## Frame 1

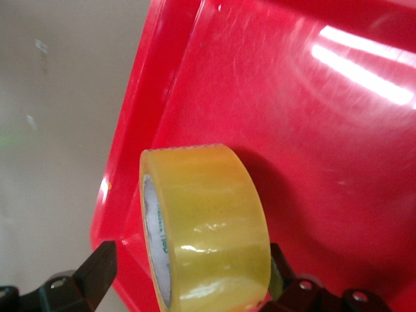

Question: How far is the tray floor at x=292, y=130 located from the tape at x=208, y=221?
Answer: 3.5 in

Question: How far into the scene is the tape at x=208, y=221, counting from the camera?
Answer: 4.7 in

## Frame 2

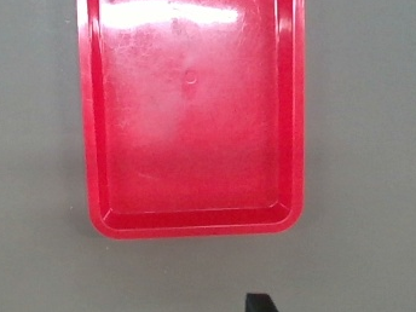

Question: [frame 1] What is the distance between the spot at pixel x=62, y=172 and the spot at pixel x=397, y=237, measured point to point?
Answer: 16.2 in

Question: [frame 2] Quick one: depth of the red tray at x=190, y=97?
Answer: 23.0 in

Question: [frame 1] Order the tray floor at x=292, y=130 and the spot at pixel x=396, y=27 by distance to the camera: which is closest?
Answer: the spot at pixel x=396, y=27

